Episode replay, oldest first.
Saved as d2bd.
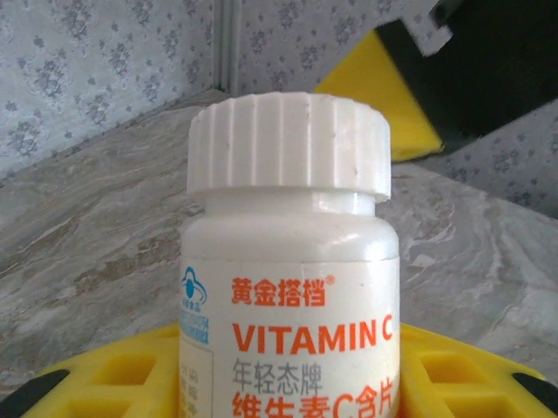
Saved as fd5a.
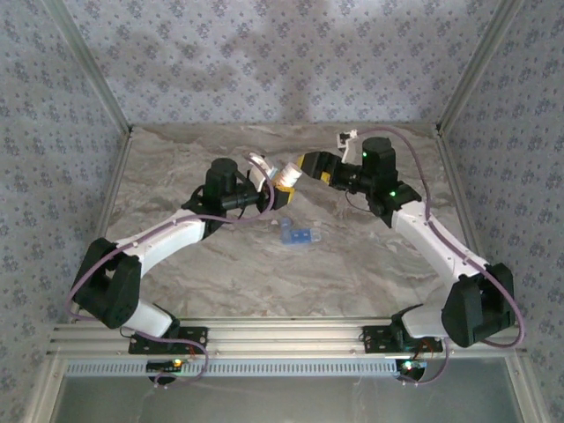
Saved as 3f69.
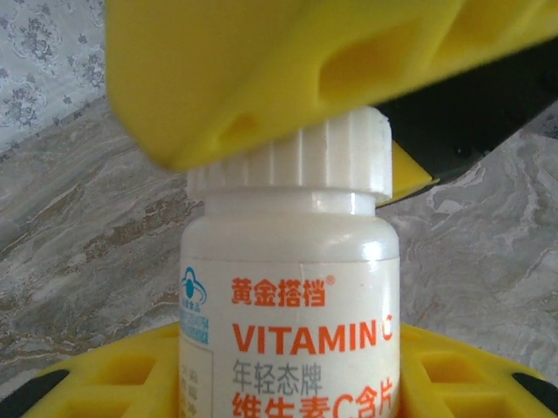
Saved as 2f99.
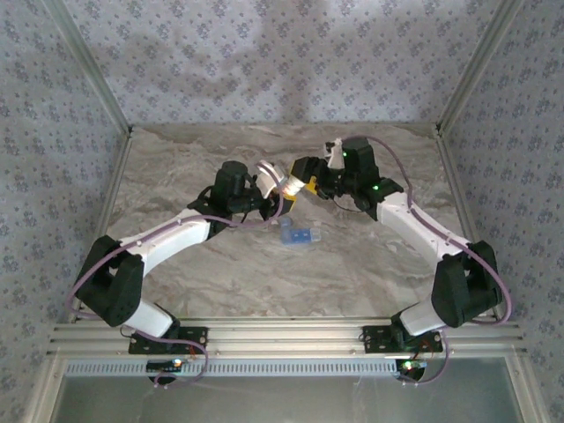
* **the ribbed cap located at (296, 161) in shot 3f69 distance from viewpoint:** 5.3cm.
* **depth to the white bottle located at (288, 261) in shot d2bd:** 5.0cm.
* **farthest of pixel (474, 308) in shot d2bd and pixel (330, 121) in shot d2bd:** Pixel (474, 308) in shot d2bd.
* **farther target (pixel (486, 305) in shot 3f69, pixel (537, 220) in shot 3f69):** Pixel (537, 220) in shot 3f69.
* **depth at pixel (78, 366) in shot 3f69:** 6.6cm.
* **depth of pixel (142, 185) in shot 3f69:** 40.0cm.
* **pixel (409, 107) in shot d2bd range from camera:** 14.1cm.
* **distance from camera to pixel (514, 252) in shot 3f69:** 36.0cm.
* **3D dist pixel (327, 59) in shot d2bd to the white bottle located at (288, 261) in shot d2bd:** 67.8cm.
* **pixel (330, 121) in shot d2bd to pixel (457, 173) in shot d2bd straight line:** 68.8cm.
